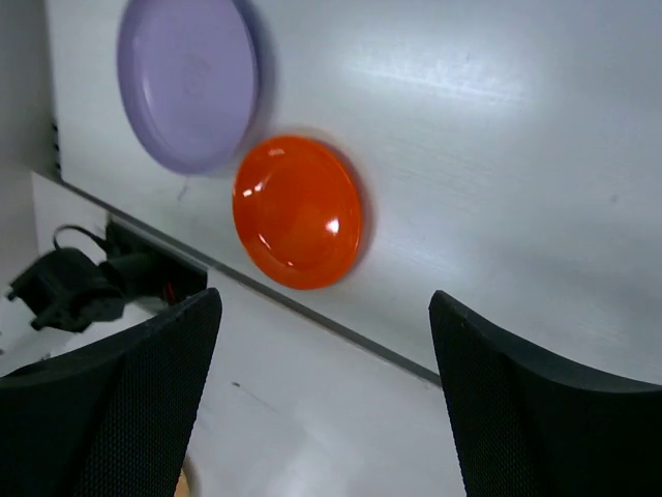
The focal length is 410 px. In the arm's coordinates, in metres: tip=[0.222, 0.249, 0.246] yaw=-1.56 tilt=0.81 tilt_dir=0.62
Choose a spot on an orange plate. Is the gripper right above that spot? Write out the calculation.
Orange plate: at (295, 196)
Where the gripper would land: (470, 218)
Gap right in the picture ≈ -0.165 m
Gap up in the picture ≈ 0.009 m
Picture right, in the arm's axes = (cos(yaw), sin(yaw)) = (cos(-1.56), sin(-1.56)) = (0.011, -1.000)
Picture up, in the arm's axes = (-sin(yaw), cos(yaw)) = (1.000, 0.011)
Move = gap right × picture right + gap up × picture up = -0.165 × (0.011, -1.000) + 0.009 × (1.000, 0.011) = (0.007, 0.165) m
Goal = tip + move = (0.222, 0.249) + (0.007, 0.165) = (0.229, 0.414) m
Length of the move = √(0.007² + 0.165²) = 0.165 m
Lined up (within 0.02 m)? 0.165 ≥ 0.02, so no
